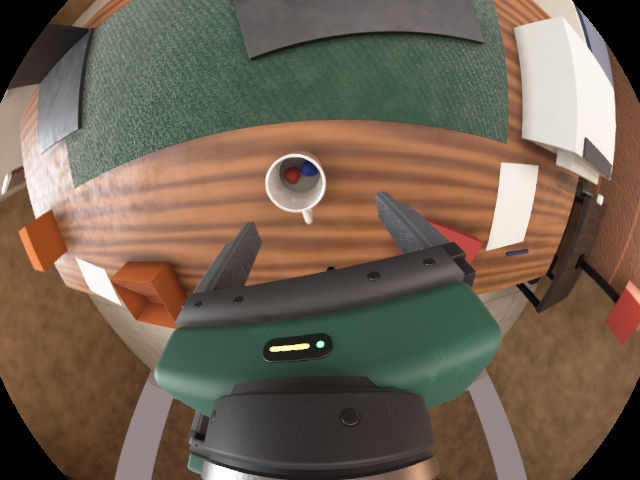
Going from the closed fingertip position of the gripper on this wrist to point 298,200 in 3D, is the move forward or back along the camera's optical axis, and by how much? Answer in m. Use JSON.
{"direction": "forward", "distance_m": 0.174}

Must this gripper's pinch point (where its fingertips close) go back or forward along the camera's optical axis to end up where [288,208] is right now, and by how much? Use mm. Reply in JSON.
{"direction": "forward", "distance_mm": 137}

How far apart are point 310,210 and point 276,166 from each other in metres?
0.106

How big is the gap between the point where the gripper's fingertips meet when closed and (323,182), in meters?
0.133

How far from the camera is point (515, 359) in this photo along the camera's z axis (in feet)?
6.215

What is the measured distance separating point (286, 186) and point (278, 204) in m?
0.090

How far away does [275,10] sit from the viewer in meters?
0.203

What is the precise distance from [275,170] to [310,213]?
100 millimetres

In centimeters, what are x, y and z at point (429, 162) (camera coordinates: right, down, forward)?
(22.7, -16.0, 37.3)

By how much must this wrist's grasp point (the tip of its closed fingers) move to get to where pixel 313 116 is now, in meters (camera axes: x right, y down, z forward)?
(-0.008, -0.201, 0.143)

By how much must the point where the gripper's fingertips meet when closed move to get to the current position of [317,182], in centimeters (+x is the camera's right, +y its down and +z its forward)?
(-0.1, -9.1, 20.4)

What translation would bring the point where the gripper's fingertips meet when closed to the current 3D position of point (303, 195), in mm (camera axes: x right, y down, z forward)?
(-27, -63, 196)

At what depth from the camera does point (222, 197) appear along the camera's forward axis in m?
0.402

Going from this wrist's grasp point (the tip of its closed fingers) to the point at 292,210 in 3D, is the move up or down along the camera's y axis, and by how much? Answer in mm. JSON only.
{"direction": "up", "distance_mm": 27}

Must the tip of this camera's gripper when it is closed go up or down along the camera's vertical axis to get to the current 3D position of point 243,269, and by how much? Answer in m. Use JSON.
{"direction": "down", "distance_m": 0.040}

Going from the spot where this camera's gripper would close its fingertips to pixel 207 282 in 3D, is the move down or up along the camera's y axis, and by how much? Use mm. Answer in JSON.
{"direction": "down", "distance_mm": 43}

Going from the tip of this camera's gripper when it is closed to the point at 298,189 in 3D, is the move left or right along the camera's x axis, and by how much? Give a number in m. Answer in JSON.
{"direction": "left", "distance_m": 0.038}

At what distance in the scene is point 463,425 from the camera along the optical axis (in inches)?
112.67

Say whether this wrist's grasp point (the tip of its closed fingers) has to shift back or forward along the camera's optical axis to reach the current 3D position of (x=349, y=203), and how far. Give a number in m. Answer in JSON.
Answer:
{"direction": "forward", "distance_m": 0.232}

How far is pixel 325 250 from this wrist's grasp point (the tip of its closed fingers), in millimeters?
288
